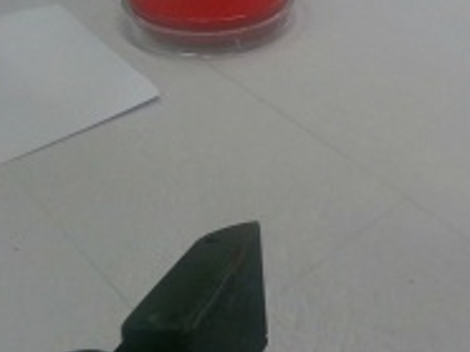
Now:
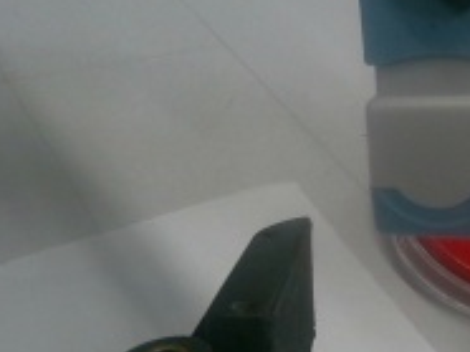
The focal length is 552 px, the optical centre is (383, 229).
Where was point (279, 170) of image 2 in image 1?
[49, 0]
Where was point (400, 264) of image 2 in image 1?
[133, 37]
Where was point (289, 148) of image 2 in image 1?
out of view
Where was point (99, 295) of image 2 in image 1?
out of view
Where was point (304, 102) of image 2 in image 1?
out of view
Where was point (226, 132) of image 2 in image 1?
out of view
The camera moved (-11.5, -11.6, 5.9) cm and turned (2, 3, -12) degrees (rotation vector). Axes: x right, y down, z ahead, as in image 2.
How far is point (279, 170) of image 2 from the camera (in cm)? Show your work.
Same point in image 1: (49, 0)
Lens distortion: small
Corrected for the turn = (49, 0) rotated by (-2, -3, 12) degrees = (69, -53)
Disparity in y = -53 - 170 = -223 px
Pixels from centre = -53 - 229 = -282 px
Depth = (focal length * move down - pixels from centre * move ahead) / disparity = (552 * (-11.6) - (-282) * 5.9) / (-223) = (-6403.2 - (-1663.8)) / (-223) = -4739.4 / (-223) = 21.3 cm
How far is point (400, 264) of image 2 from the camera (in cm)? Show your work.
Same point in image 1: (133, 37)
Lens distortion: small
Corrected for the turn = (133, 37) rotated by (-2, -3, 12) degrees = (145, 3)
Disparity in y = 3 - 264 = -261 px
Pixels from centre = 3 - 229 = -226 px
Depth = (focal length * move down - pixels from centre * move ahead) / disparity = (552 * (-11.6) - (-226) * 5.9) / (-261) = (-6403.2 - (-1333.4)) / (-261) = -5069.8 / (-261) = 19.4 cm
